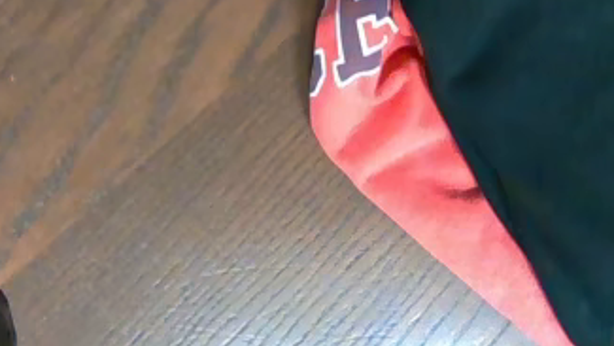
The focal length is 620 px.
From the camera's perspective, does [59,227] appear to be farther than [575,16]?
Yes

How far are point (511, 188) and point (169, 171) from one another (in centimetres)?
13.5

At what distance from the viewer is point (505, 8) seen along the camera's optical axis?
0.718 feet

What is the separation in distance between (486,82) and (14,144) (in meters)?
0.188

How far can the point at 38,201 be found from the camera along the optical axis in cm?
25.0

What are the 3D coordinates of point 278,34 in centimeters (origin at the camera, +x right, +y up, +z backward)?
(-1.2, 5.7, -24.8)

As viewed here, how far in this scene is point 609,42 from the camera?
0.226 metres

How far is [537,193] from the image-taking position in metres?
0.234

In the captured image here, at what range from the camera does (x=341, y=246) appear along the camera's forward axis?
10.08 inches

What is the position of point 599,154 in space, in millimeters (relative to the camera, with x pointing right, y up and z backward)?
(111, 7, -231)

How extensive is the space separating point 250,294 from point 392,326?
6.0 cm

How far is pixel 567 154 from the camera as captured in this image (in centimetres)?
23.1

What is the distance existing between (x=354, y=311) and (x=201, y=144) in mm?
93

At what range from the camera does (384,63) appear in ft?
0.755

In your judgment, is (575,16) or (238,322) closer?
(575,16)

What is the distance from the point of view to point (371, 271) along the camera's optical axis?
257 mm

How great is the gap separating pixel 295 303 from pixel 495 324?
0.275 feet

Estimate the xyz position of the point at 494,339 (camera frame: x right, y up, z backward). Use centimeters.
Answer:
(7.8, -6.9, -26.2)

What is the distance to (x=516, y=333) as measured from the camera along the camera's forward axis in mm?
262

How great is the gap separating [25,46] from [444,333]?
208 millimetres
